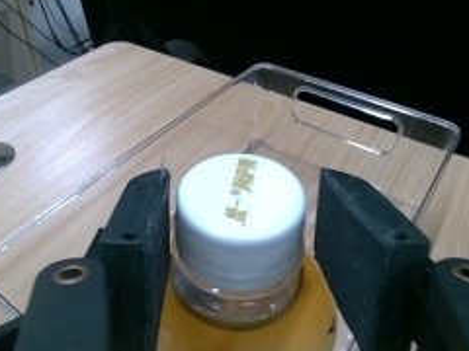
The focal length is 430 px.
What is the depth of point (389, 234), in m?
0.07
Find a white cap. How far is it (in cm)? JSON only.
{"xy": [241, 195], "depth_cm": 9.0}
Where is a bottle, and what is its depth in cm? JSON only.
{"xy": [249, 311], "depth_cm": 9.0}
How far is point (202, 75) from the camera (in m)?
0.49
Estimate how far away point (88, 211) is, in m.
0.33
